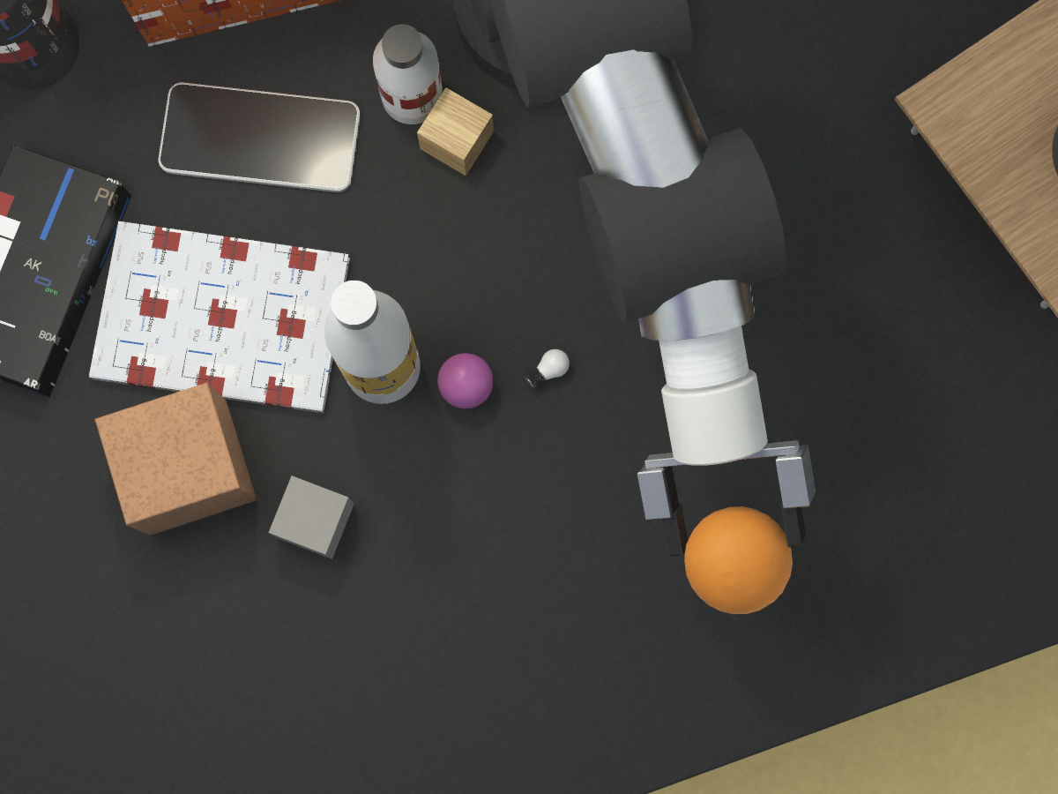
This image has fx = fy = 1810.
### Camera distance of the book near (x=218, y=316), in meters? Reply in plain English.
Looks like 1.41 m.

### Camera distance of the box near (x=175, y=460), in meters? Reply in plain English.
Looks like 1.32 m.

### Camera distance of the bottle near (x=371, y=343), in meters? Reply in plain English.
Looks like 1.25 m.

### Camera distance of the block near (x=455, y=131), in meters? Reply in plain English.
Looks like 1.41 m.

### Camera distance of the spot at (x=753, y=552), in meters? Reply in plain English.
Looks like 1.26 m.

